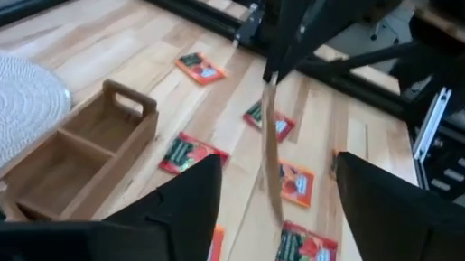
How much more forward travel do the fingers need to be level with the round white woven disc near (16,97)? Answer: ~24.5 centimeters
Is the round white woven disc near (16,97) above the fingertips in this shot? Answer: Yes
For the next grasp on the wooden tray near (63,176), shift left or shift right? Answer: Left
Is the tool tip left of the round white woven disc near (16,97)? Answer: No
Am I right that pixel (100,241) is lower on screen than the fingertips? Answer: Yes
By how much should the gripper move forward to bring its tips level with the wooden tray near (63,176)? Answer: ~17.3 centimeters
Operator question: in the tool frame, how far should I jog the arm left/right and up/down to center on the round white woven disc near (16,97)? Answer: Left 30.4 centimeters / down 4.4 centimeters
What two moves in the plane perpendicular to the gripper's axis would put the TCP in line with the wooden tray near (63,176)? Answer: Left 21.6 centimeters / down 11.1 centimeters
